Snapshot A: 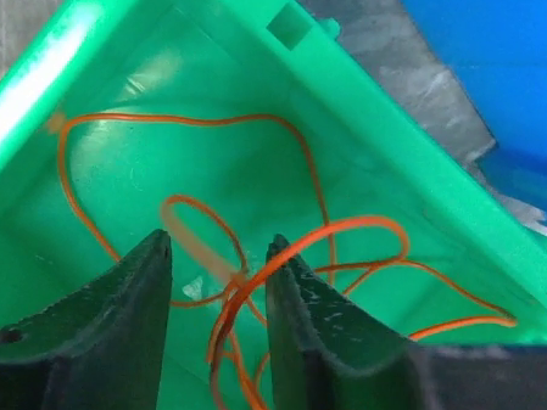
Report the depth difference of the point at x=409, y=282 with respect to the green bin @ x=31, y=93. roughly 11.2 cm
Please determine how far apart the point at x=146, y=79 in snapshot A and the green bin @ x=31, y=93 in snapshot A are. roughly 7.7 cm
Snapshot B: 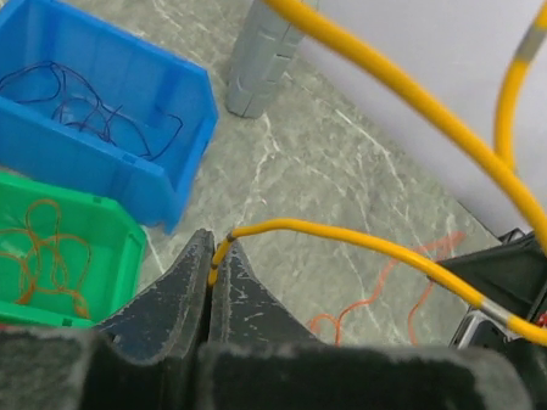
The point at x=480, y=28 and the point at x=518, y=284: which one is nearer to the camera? the point at x=518, y=284
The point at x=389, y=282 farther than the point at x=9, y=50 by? roughly 15.4 cm
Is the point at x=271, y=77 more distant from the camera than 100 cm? no
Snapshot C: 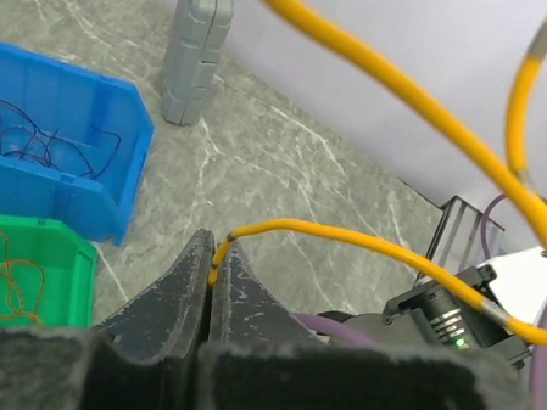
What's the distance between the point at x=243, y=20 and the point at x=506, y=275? roughly 61.4 cm
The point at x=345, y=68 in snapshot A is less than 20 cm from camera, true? yes
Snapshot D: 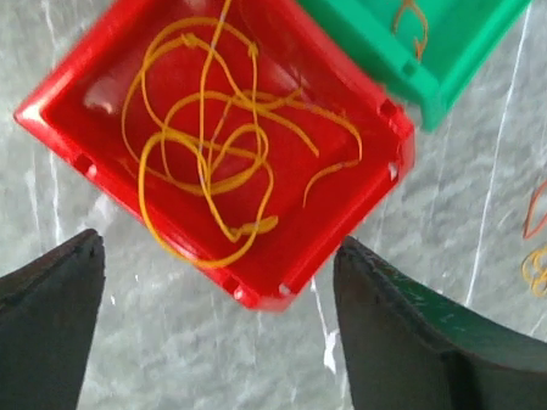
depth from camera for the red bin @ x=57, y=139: roughly 21.7 cm
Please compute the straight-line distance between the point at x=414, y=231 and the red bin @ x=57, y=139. roughly 24.1 cm
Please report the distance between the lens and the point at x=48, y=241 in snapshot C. roughly 49.1 cm
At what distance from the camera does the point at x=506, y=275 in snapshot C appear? roughly 36.2 cm
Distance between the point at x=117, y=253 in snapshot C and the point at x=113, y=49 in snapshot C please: roughly 33.3 cm
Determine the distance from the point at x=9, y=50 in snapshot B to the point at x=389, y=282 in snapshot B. roughly 50.3 cm
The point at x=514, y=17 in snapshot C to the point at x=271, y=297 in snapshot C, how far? roughly 67.5 cm
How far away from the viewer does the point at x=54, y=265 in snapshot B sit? roughly 48.6 cm
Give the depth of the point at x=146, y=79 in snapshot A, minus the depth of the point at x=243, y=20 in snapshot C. -65.8 cm
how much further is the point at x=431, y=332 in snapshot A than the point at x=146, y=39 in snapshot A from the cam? roughly 3.0 cm
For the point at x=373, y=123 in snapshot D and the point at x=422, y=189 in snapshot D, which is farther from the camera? the point at x=422, y=189 in snapshot D
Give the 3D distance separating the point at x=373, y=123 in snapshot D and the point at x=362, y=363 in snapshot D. roughly 17.7 cm
